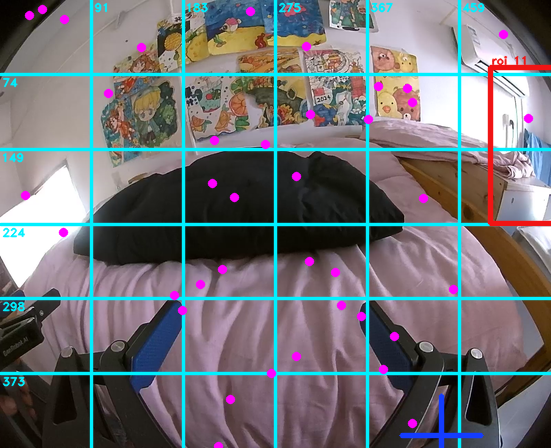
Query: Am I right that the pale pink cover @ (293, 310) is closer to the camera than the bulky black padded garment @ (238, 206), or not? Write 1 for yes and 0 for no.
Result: 1
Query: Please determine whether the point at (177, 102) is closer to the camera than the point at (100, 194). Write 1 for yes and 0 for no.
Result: 1
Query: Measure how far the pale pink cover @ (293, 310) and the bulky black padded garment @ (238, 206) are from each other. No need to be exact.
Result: 0.12 m
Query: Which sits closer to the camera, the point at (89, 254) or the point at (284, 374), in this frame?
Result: the point at (284, 374)
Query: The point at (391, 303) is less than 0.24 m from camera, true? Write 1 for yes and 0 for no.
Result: 1
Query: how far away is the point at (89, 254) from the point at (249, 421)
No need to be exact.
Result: 0.36 m
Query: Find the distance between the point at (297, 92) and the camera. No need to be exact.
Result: 0.73 m
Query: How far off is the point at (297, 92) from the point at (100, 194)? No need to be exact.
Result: 1.24 m
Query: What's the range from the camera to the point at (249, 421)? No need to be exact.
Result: 0.13 m
